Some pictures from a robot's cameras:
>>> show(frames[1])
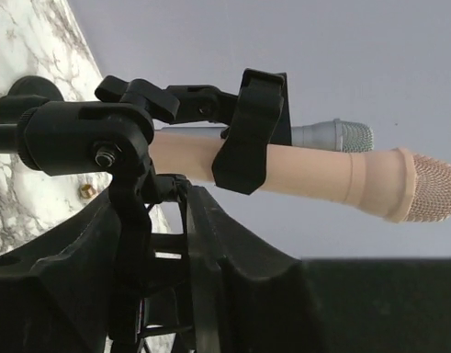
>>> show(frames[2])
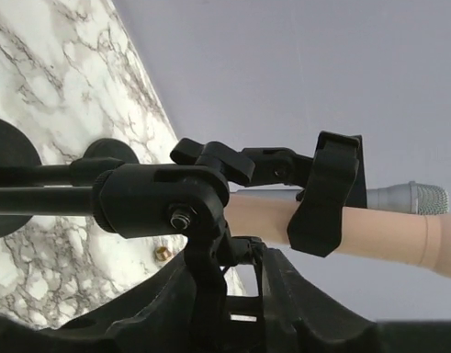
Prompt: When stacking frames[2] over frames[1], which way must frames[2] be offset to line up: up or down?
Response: up

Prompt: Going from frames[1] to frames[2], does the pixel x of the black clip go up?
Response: yes

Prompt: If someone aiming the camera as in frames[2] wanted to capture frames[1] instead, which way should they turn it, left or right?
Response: right

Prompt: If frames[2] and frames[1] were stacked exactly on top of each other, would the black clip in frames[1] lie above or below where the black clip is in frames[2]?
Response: above

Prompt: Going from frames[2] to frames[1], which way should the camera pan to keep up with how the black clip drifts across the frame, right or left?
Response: left

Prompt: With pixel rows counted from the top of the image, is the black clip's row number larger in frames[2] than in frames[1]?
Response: yes

